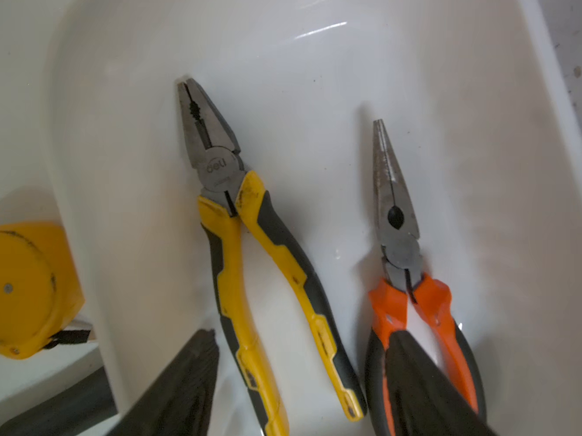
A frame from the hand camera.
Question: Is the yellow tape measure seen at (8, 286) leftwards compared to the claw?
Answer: yes

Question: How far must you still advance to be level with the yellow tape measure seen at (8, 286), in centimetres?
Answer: 4.5 centimetres

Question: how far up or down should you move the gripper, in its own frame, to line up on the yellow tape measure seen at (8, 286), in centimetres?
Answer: down 2.3 centimetres

